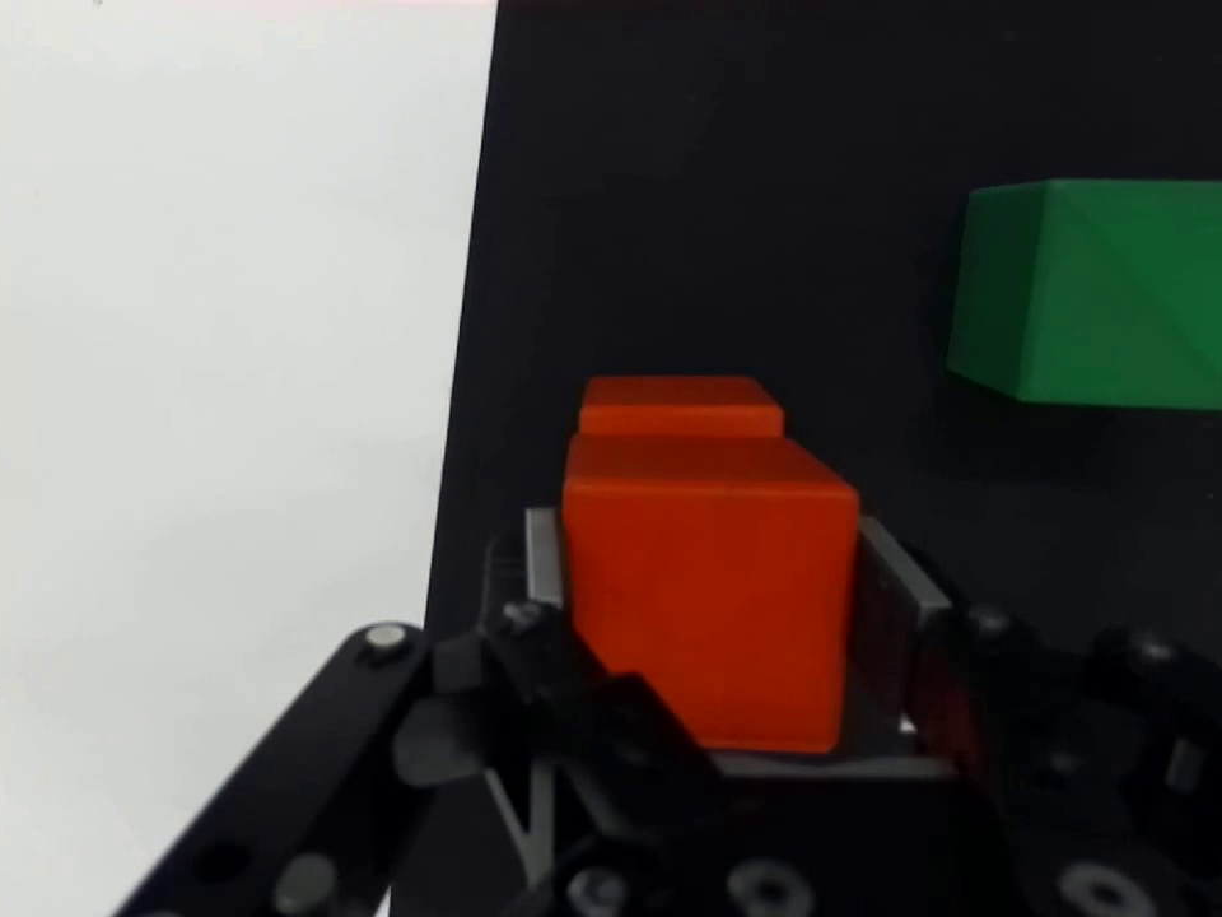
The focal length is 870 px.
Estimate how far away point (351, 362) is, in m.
0.27
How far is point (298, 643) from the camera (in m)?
0.30
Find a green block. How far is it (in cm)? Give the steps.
Position in the image: (1115, 269)
Edge pixels: (1114, 406), (1121, 180)
Apparent size = √((1121 - 1114)² + (406 - 180)²) = 226 px
Physical size ≈ 5.0 cm
Depth = focal length × physical size / apparent size = 870 × 5.0 / 226 = 19.2 cm
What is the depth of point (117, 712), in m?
0.31
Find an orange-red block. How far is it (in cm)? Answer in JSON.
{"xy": [708, 513], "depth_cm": 15.5}
